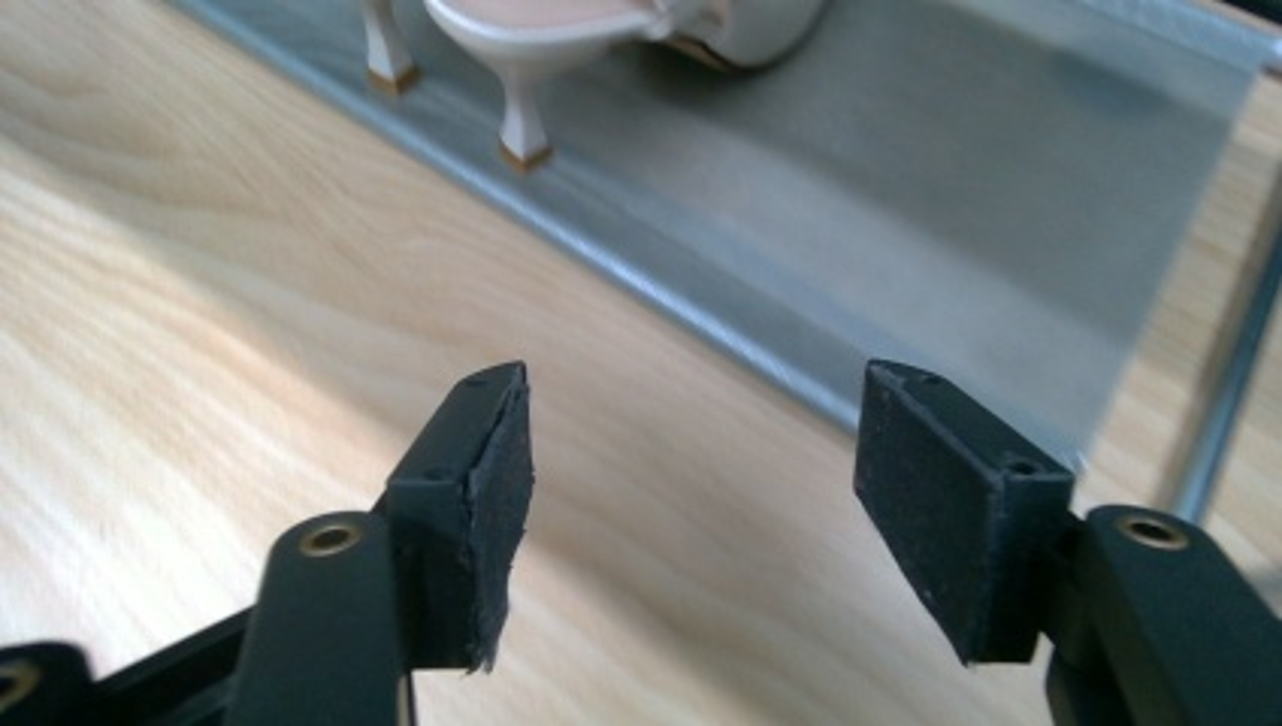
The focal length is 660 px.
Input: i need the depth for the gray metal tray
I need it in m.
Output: ~0.250 m
